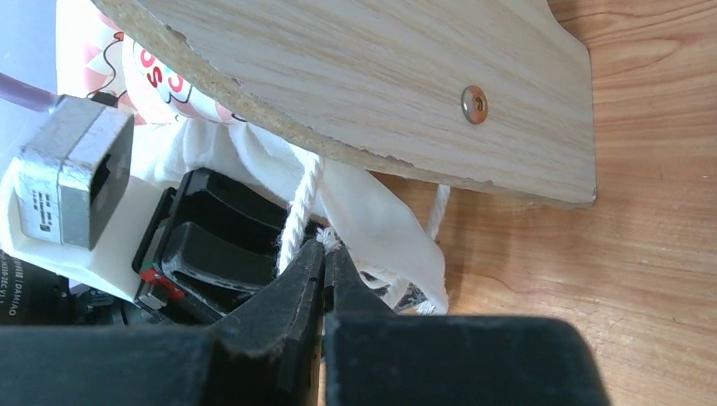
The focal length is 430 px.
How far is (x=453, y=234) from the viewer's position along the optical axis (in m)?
0.250

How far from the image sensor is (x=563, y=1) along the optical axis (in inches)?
8.51

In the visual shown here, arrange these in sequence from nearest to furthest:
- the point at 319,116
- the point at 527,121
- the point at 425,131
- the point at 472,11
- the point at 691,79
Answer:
the point at 319,116 < the point at 425,131 < the point at 472,11 < the point at 527,121 < the point at 691,79

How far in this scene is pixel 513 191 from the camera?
5.67 inches

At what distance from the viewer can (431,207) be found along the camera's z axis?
0.259 m

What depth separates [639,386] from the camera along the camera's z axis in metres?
0.176

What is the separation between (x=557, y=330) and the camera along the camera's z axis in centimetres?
3.4

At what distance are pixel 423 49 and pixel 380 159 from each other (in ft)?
0.116

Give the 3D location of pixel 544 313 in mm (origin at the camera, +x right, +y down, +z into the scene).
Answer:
(89, 53, 208)

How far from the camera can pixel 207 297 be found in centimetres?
17.1

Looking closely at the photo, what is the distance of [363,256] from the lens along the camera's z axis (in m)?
0.177

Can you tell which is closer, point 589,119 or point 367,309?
point 367,309

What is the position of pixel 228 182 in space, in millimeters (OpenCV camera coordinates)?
(-58, -9, 189)

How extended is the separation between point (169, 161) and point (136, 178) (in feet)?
0.051

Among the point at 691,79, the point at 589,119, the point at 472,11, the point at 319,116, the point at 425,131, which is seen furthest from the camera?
the point at 589,119

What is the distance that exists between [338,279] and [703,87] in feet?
0.550

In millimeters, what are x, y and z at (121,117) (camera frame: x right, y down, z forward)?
(-86, -31, 151)

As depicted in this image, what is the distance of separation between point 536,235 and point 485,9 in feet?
0.388

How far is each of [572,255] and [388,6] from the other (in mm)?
151

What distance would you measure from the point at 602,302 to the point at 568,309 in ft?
0.050

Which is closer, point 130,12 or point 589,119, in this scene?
point 130,12

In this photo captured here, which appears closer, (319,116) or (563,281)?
(319,116)

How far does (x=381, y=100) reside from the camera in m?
0.099
